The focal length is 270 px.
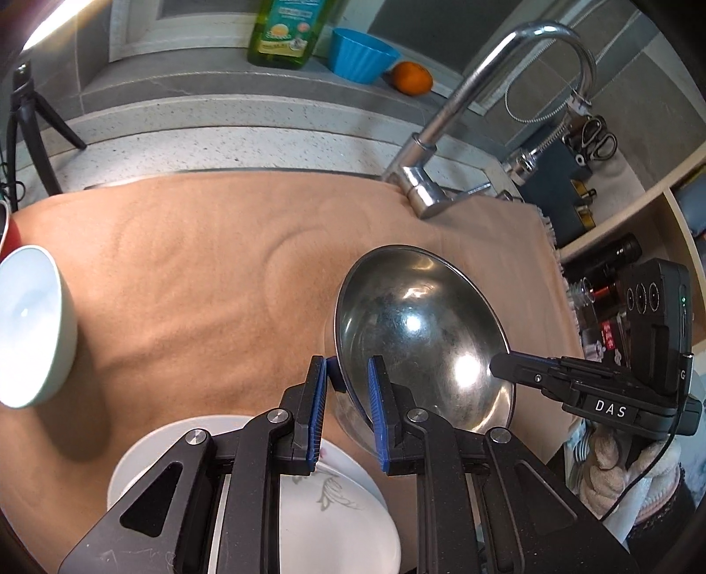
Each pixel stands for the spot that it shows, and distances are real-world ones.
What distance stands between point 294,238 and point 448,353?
0.159 meters

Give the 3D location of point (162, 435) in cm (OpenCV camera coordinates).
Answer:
(-10.9, 8.3, 11.5)

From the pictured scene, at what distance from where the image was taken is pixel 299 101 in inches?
11.98

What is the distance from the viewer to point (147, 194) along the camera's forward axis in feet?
0.623

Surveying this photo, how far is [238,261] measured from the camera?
8.08 inches

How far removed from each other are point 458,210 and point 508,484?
1.183 ft

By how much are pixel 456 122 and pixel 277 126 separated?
1.069ft

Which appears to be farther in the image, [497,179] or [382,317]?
[497,179]

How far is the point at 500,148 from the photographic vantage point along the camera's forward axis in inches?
18.97

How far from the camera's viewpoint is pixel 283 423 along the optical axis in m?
0.074

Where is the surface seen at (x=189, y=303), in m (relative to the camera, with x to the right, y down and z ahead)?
(-0.118, 0.008, 0.177)

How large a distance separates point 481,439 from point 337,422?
135 millimetres

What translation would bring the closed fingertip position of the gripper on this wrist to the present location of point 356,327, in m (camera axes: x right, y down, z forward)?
(0.005, -0.015, 0.026)

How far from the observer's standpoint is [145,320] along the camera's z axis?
15.7 cm

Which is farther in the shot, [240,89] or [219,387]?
[240,89]

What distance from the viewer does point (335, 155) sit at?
0.352 m

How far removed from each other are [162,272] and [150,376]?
0.081 m

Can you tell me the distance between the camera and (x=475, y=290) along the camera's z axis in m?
0.189

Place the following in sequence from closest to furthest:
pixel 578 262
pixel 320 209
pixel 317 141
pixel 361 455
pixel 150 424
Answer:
pixel 150 424 < pixel 361 455 < pixel 320 209 < pixel 317 141 < pixel 578 262

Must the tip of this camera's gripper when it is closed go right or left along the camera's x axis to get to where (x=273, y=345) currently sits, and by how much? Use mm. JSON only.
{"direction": "left", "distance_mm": 54}

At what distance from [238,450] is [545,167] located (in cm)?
66.4

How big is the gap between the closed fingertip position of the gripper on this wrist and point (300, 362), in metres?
0.075

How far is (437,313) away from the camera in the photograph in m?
0.192

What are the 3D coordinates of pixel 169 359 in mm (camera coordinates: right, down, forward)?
(-125, 46, 156)

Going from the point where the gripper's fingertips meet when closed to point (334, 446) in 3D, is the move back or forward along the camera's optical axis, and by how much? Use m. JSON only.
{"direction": "forward", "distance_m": 0.027}

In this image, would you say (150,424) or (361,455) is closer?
(150,424)

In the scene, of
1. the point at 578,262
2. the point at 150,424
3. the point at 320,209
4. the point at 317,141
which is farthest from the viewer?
the point at 578,262
